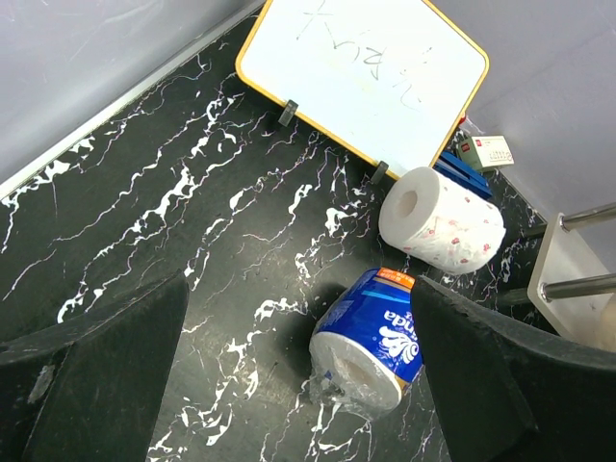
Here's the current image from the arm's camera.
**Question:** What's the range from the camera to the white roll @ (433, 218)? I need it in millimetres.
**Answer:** It's about 431 mm away.

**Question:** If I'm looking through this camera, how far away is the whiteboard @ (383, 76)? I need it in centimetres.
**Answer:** Approximately 48.0 cm.

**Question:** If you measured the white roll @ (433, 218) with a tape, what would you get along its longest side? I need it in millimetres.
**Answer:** Estimated 152 mm.

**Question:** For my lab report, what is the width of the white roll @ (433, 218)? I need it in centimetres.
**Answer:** My estimate is 9.9 cm.

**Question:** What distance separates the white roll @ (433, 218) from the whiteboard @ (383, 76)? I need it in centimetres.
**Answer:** Somewhere around 19.6 cm.

